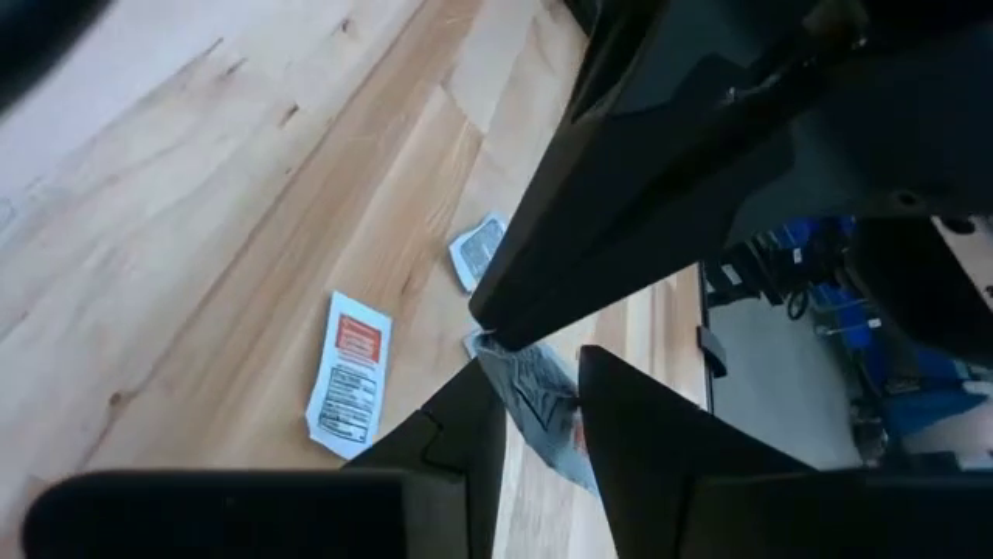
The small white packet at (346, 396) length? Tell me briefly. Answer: 6.0 centimeters end to end.
